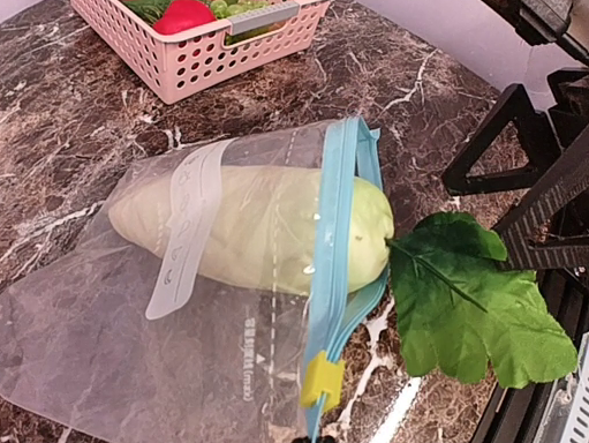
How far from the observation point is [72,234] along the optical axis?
0.880 feet

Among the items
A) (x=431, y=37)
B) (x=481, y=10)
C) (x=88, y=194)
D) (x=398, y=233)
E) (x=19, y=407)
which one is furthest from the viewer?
(x=431, y=37)

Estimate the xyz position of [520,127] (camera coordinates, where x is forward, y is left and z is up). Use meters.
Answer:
(0.204, -0.133, 0.057)

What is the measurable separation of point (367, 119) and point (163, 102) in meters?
0.202

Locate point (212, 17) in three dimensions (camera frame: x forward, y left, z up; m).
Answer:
(0.331, 0.077, 0.190)

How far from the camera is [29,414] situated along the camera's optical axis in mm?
197

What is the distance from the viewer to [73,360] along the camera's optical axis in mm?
221

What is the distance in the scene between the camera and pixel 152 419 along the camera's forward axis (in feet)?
0.688

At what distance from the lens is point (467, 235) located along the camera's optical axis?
0.143m

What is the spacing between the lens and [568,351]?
0.388 ft

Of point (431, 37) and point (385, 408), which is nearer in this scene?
point (385, 408)

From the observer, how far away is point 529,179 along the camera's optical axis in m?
0.212

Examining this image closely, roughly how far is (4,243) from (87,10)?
0.977 ft

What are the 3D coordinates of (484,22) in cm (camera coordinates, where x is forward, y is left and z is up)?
(49.9, -28.3, 30.4)

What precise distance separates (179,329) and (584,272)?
38.4 centimetres

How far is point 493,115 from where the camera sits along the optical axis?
206 mm

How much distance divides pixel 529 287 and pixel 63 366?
268 millimetres

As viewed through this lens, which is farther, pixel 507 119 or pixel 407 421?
pixel 407 421

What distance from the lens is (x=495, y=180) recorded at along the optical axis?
21.8 cm

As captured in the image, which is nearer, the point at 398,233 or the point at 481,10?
the point at 398,233

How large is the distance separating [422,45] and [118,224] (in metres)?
0.470

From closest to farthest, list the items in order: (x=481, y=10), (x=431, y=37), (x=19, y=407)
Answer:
(x=19, y=407), (x=481, y=10), (x=431, y=37)

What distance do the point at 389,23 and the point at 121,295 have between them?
0.505 m
